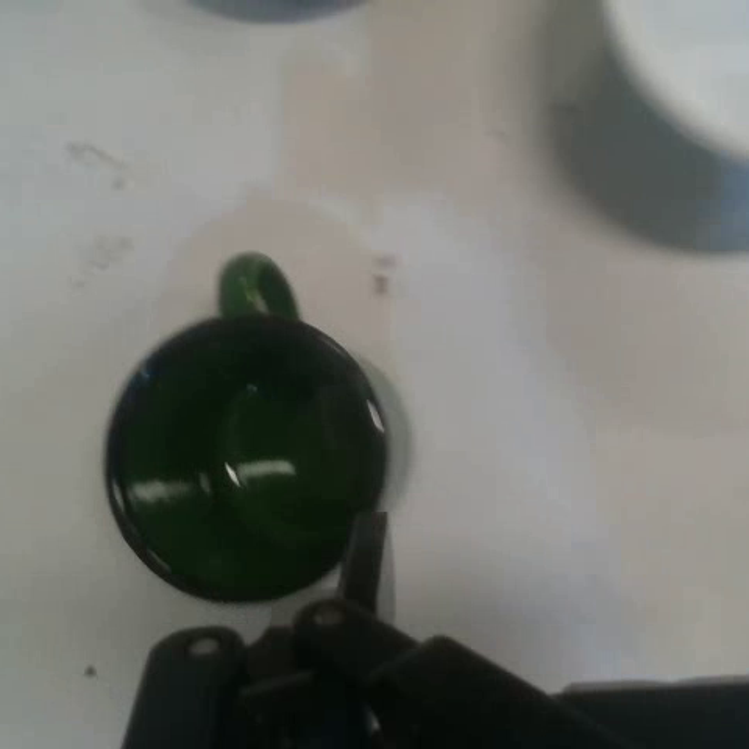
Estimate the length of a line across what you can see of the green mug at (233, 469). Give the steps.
Physical size ≈ 9.1 cm
Edge pixels: (148, 568), (341, 347)
Apparent size = √((341 - 148)² + (568 - 347)²) = 293 px
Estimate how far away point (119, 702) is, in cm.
37.2
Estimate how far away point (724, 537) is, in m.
0.34
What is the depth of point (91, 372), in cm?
37.6
